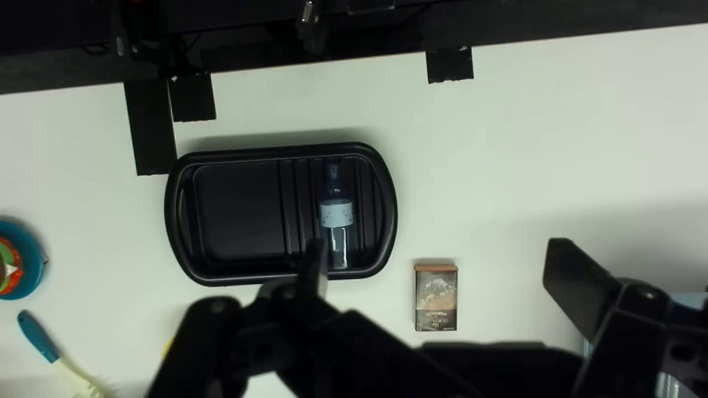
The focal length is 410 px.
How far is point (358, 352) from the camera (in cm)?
8.5
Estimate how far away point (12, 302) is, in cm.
50.4
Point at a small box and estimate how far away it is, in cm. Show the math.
Pixel: (436, 298)
Opposite edges: (436, 264), (436, 330)
Size in the image = 330 - 264 = 66 px
Physical size ≈ 8.1 cm
Distance = focal length · physical size / size in the image = 410 · 8.1 / 66 = 50.3 cm
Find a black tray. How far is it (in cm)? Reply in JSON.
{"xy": [240, 210], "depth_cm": 47.6}
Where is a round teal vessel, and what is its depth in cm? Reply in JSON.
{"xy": [34, 265], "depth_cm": 48.1}
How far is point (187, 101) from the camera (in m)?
0.455
